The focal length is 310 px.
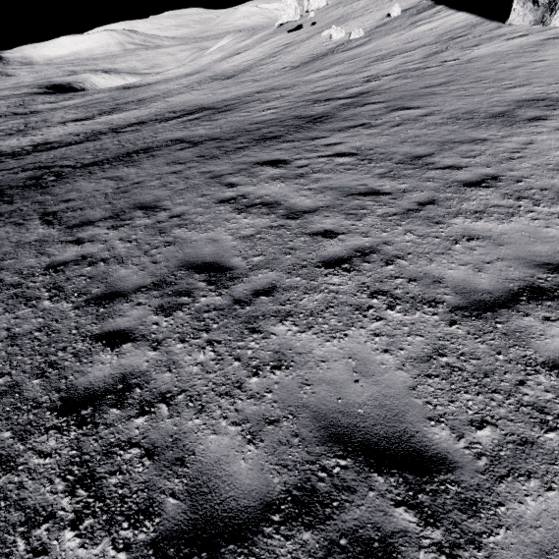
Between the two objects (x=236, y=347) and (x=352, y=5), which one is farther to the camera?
(x=352, y=5)

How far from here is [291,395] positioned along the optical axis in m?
3.55

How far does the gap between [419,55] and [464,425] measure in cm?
2395

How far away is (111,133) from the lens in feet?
81.2

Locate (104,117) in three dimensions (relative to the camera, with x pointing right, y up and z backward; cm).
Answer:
(-2085, 1929, -3707)

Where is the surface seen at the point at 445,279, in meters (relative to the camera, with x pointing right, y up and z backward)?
(2.50, 0.00, -4.77)

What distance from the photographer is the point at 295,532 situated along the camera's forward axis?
2.56m

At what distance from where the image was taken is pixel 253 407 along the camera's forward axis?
3.48 meters

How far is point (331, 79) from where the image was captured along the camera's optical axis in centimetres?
2187

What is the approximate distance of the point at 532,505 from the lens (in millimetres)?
2556

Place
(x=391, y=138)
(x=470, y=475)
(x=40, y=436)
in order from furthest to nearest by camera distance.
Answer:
1. (x=391, y=138)
2. (x=40, y=436)
3. (x=470, y=475)

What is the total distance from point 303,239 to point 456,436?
409 cm

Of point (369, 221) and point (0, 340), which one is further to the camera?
point (369, 221)

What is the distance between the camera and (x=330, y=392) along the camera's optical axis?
11.6 feet

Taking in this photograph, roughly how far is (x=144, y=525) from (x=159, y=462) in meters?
0.51

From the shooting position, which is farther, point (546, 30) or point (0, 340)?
point (546, 30)

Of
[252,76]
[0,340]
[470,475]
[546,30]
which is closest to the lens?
[470,475]

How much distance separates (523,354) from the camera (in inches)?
144

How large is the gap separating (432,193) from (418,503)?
6117 mm

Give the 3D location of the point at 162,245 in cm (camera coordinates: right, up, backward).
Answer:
(-253, 74, -676)

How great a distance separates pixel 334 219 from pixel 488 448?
4.74m

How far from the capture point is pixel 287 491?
2801mm

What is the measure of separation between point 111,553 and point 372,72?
24373 mm
